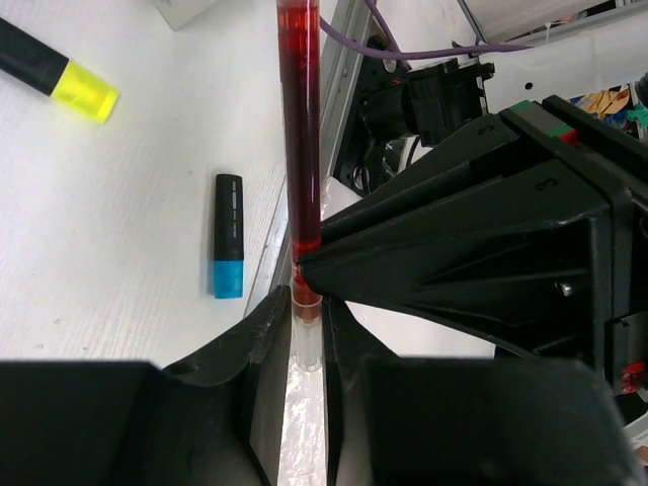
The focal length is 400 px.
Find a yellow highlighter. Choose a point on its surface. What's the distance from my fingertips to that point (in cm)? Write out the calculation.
Where the fingertips would meet: at (305, 294), depth ≈ 14.9 cm
Yellow highlighter: at (27, 60), depth ≈ 22.5 cm
Forward = object depth - fingertip depth = 22.5 - 14.9 = 7.6 cm
Right of the fingertips ≈ -16.2 cm
Down from the fingertips ≈ -12.6 cm
Total distance = √(forward² + right² + down²) = √(7.6² + (-16.2)² + (-12.6)²) = 21.9 cm
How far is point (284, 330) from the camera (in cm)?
11.7
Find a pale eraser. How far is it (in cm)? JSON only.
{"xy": [178, 19], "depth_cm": 29.0}
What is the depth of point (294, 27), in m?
0.090
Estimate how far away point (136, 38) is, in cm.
28.1
